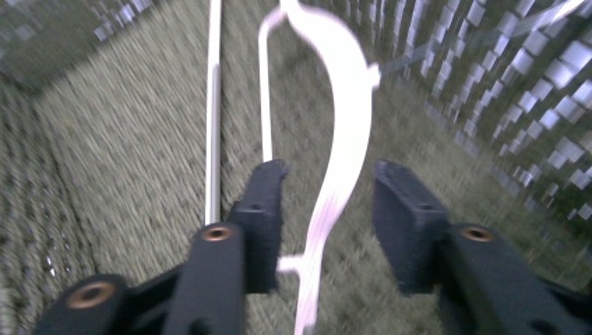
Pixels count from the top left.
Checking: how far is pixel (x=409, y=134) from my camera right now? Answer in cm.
It's 19.9 centimetres away.

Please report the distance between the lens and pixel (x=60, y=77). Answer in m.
Looks like 0.275 metres.

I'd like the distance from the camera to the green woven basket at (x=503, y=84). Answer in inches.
Somewhere near 5.5 inches.

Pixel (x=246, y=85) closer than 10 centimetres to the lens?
no

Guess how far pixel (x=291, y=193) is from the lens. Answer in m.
Depth: 0.203 metres.

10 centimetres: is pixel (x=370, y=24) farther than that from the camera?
yes

